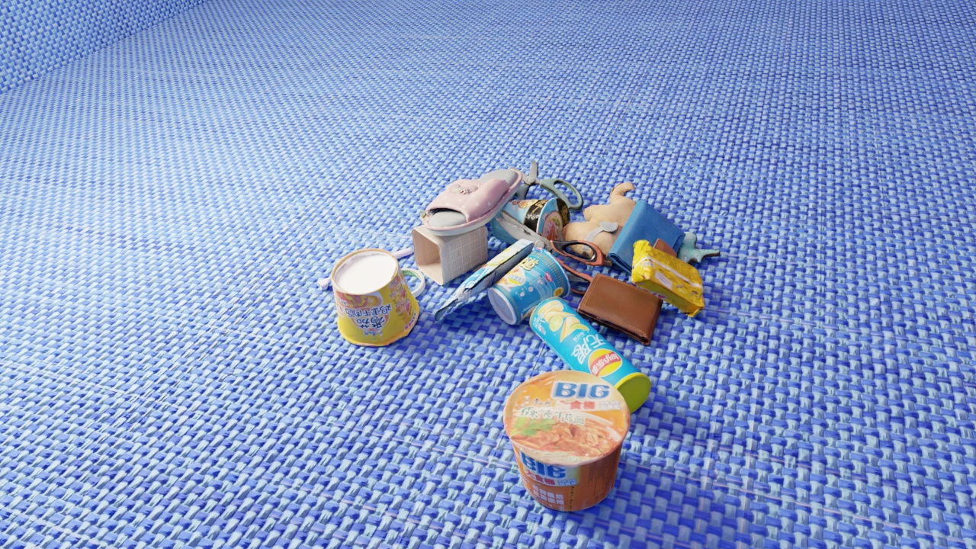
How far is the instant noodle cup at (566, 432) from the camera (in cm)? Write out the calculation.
Opposite edges: (566, 370), (566, 511)
True size parallel to the image plane ≈ 17.4 cm
Size in pixels = 511 − 370 = 141 px
Focal length ≈ 700 px
Distance = focal length × true size ÷ size in pixels = 700 × 17.4 ÷ 141 = 86.4 cm
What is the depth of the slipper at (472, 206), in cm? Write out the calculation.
Opposite edges: (422, 217), (516, 191)
True size parallel to the image plane ≈ 17.7 cm
Size in pixels = √((516 − 422)² + (217 − 191)²) = 98 px
Distance = focal length × true size ÷ size in pixels = 700 × 17.7 ÷ 98 = 126.4 cm
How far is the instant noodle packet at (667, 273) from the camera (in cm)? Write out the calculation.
Opposite edges: (632, 259), (704, 301)
True size parallel to the image plane ≈ 13.4 cm
Size in pixels = √((704 − 632)² + (301 − 259)²) = 83 px
Distance = focal length × true size ÷ size in pixels = 700 × 13.4 ÷ 83 = 113.0 cm
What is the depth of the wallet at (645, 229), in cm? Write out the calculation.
Opposite edges: (664, 215), (625, 272)
True size parallel to the image plane ≈ 11.7 cm
Size in pixels = √((664 − 625)² + (272 − 215)²) = 69 px
Distance = focal length × true size ÷ size in pixels = 700 × 11.7 ÷ 69 = 118.7 cm
